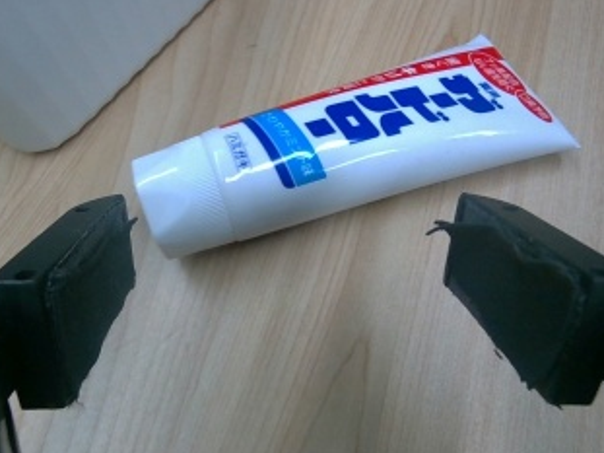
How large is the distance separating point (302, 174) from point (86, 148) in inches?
4.21

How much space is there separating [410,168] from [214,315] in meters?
0.085

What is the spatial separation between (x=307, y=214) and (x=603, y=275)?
8.8 centimetres

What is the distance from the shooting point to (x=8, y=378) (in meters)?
0.065

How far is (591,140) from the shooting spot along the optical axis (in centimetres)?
17.1

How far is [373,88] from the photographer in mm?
154

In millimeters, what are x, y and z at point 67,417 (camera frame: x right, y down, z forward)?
(-80, 65, 136)

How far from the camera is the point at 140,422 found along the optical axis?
135 millimetres

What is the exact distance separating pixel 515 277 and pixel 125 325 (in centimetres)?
12.5

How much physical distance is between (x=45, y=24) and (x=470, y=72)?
15.5cm

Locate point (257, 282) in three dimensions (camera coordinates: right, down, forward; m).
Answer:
(-0.017, 0.020, 0.152)

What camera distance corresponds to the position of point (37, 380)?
0.218ft

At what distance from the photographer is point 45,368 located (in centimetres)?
6.6

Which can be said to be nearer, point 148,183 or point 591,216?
point 148,183

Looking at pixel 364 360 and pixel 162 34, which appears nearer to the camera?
pixel 364 360

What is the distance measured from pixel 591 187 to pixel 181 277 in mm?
154

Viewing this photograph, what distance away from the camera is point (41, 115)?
15.7 centimetres

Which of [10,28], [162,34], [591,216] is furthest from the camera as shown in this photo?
[162,34]

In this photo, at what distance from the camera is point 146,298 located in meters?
0.151

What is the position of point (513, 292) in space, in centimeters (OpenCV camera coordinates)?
(3.9, 1.2, 8.2)

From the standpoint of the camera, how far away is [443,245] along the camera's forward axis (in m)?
0.157

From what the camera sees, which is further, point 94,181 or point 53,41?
point 94,181

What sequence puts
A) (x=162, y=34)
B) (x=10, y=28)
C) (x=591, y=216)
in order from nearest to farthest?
(x=10, y=28)
(x=591, y=216)
(x=162, y=34)
